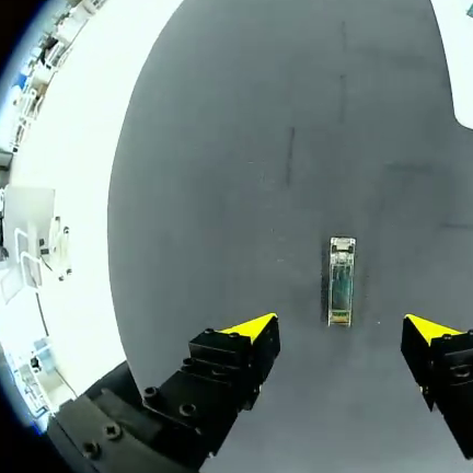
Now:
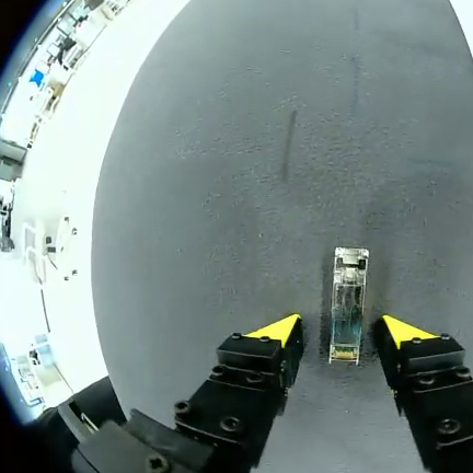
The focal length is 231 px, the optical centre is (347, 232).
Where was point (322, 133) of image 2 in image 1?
[316, 140]
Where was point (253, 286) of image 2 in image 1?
[261, 271]
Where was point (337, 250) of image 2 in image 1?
[332, 239]
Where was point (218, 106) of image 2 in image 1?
[220, 114]
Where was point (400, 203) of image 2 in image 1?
[381, 199]
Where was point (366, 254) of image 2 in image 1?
[353, 242]
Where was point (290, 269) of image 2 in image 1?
[293, 256]
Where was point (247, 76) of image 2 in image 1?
[246, 85]
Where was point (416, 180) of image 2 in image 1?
[394, 180]
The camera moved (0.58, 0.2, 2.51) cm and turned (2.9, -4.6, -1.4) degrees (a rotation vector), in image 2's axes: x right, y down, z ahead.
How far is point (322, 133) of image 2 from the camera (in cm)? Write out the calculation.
Match in image 1: (316, 140)
Lens distortion: too large to triangulate
Depth ~ 11.1 cm
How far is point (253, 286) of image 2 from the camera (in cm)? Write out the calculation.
Match in image 1: (261, 271)
Lens distortion: too large to triangulate
Depth ~ 10.6 cm
